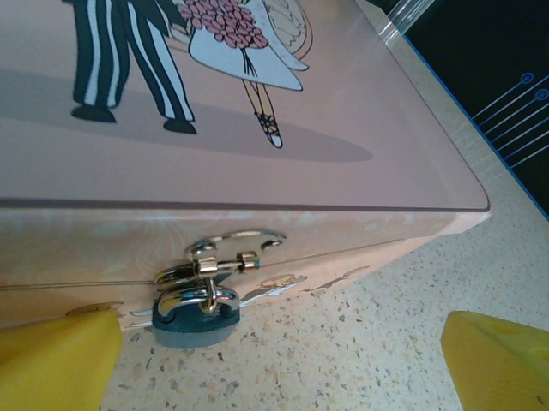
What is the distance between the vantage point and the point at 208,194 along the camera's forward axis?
6.1cm

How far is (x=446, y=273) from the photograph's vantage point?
255 mm

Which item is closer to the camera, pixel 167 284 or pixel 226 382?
pixel 167 284

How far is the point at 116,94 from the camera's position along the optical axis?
6.1 centimetres

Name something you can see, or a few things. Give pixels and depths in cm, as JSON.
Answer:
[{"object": "padlock", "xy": [196, 324], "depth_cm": 8.9}, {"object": "metal hasp", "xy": [226, 261], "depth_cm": 7.8}]

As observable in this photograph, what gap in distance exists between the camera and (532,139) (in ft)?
1.778

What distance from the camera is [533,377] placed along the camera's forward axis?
6.2 centimetres

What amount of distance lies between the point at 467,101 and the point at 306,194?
0.666 m

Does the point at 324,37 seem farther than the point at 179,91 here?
Yes

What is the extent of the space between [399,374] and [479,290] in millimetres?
138

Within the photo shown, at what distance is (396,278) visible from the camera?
0.714 ft

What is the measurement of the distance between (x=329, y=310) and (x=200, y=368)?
75 millimetres

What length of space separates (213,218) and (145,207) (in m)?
0.012

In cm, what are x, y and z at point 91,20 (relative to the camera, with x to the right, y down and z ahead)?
(-3.8, -3.8, 6.8)

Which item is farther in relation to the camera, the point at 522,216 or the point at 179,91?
the point at 522,216

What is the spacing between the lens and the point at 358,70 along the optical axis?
13.0cm

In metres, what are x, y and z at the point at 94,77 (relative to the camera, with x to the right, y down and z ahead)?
(-0.033, -0.023, 0.061)

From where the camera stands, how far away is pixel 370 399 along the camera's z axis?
157 mm
